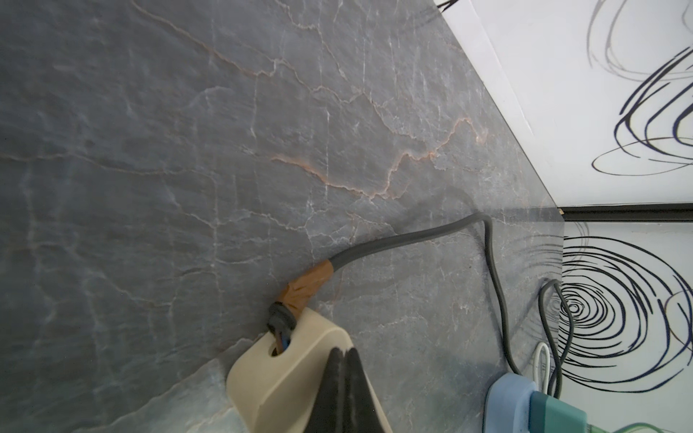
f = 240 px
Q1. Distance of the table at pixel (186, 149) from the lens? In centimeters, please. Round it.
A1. 9 cm

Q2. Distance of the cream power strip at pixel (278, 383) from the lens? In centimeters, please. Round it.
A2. 8 cm

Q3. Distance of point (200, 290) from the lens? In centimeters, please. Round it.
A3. 9 cm

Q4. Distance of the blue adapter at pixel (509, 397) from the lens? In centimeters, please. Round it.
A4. 26 cm

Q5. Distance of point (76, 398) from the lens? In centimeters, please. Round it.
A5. 7 cm

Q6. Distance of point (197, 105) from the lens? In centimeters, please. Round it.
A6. 9 cm

